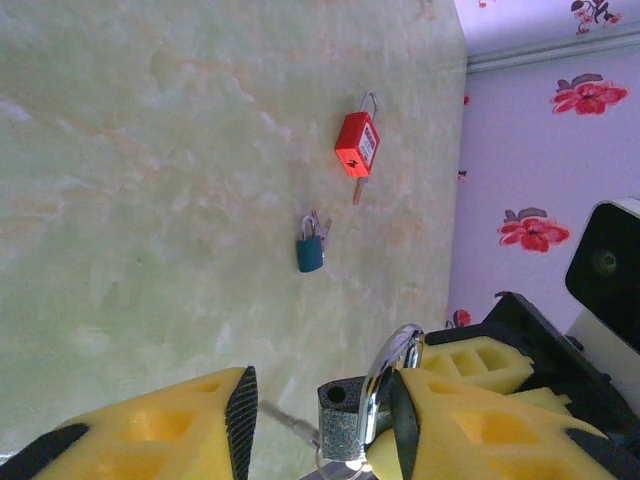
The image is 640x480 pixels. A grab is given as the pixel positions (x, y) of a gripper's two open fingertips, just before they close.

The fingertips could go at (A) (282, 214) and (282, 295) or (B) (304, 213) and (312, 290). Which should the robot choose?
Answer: B

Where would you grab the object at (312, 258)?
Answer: [[306, 285], [310, 220]]

